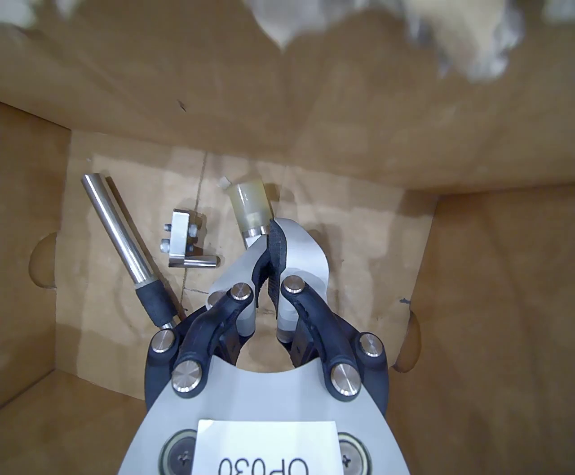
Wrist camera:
which farther the metal rod at x=117, y=225 or the spot at x=320, y=285: The metal rod at x=117, y=225
the small metal bracket at x=182, y=240 depth estimate: 14.3cm
the spot at x=394, y=368 depth (from camera): 16.3cm
point-to-point distance the spot at x=320, y=285–the spot at x=321, y=191: 8.6cm
